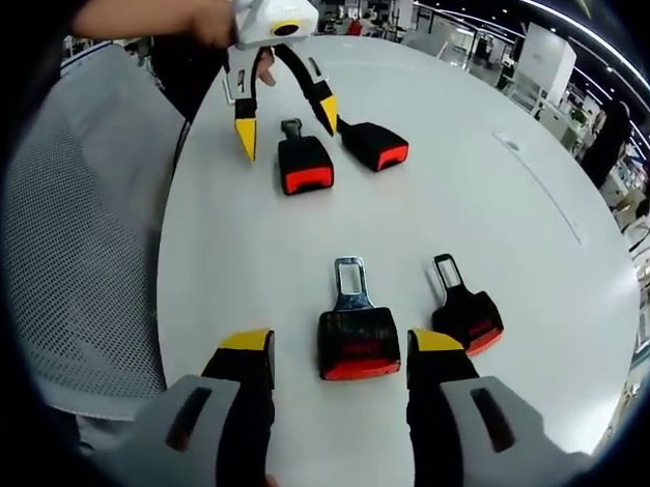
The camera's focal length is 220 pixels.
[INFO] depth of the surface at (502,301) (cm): 15
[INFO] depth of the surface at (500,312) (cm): 15
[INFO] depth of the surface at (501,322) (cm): 12
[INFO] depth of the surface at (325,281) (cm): 17
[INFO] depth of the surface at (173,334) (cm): 14
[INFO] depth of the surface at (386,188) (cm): 22
